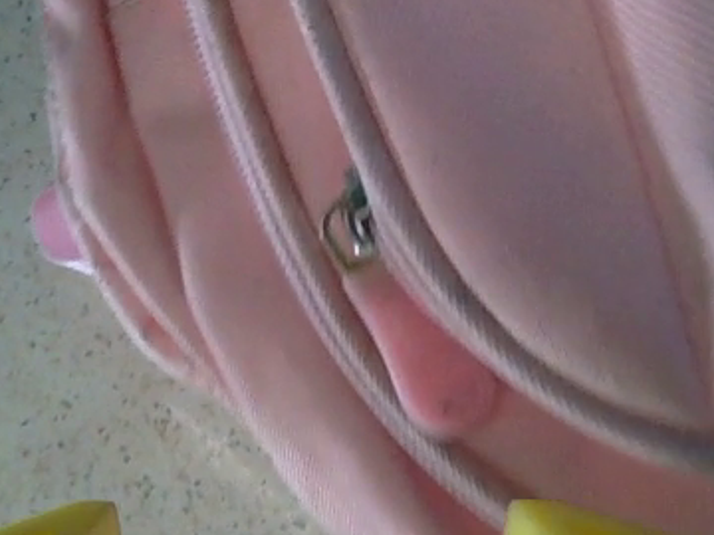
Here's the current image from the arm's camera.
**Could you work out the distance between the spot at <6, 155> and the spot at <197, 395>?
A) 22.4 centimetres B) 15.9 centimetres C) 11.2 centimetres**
C

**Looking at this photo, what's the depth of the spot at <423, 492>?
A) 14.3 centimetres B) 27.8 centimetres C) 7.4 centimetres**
A

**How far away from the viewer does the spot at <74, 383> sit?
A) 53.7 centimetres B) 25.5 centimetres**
B

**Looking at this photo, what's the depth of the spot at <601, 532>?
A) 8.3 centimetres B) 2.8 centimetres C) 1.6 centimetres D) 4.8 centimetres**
A

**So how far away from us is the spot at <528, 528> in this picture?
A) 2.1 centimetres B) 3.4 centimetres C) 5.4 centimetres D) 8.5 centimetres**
D

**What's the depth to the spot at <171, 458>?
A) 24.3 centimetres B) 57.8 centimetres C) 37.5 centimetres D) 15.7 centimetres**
A

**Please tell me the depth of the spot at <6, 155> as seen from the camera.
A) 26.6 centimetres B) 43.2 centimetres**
A

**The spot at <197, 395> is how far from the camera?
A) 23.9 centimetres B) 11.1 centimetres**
A

